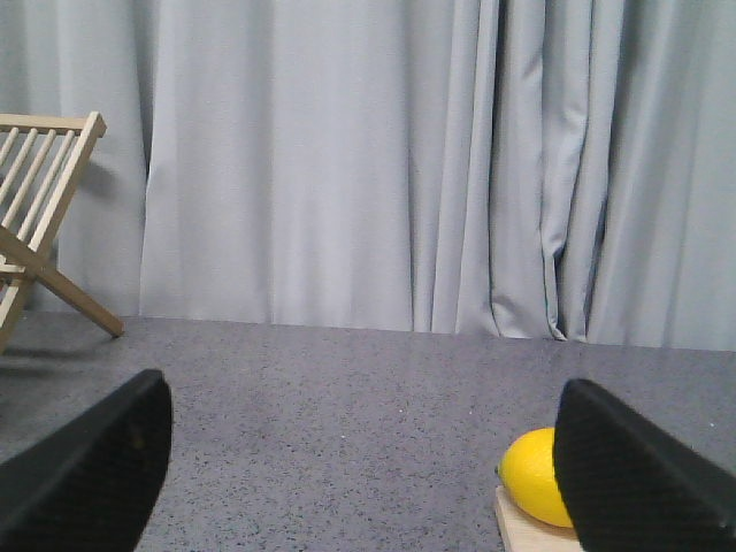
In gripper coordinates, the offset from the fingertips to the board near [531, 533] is 11.8 centimeters to the right, 25.4 centimeters down and 21.0 centimeters forward.
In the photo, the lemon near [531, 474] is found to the right of the gripper.
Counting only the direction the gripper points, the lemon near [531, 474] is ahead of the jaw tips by 21.9 centimeters.
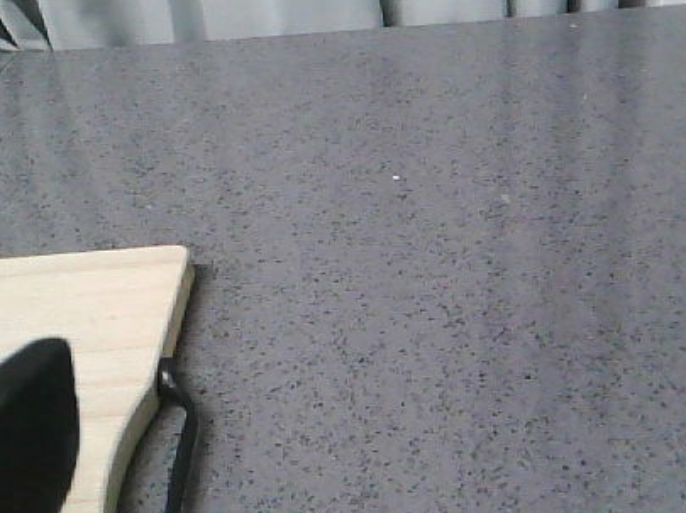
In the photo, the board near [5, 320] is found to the left of the gripper.
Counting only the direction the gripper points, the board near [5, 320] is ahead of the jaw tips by 26.0 centimeters.
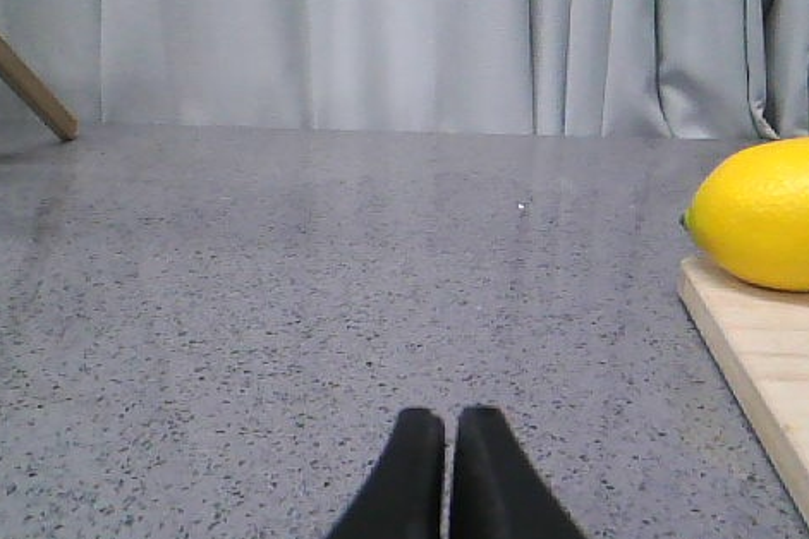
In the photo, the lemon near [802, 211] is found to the right of the gripper.
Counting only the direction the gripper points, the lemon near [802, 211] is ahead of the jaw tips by 22.6 centimeters.
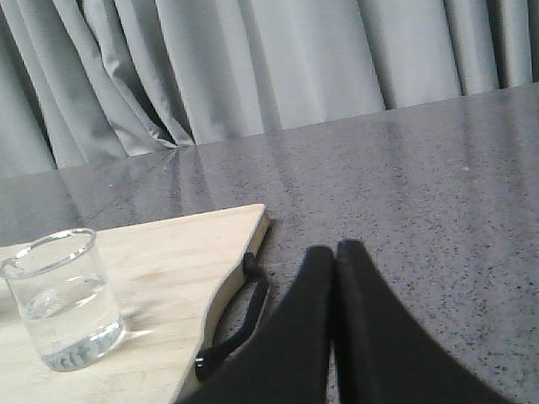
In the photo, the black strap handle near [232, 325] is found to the left of the gripper.
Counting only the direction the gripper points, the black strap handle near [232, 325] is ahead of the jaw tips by 15.6 centimeters.
